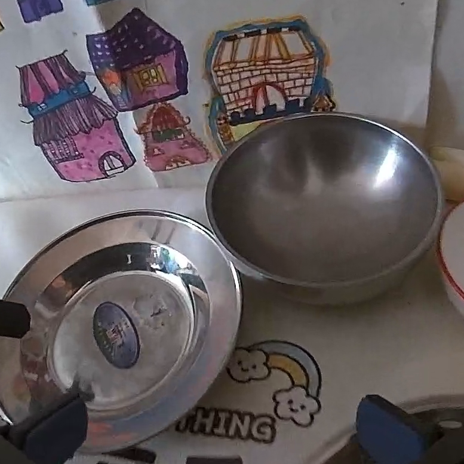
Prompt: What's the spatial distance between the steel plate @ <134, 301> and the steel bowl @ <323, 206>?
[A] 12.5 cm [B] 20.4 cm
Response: [A]

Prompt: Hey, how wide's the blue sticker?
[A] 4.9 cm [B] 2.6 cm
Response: [B]

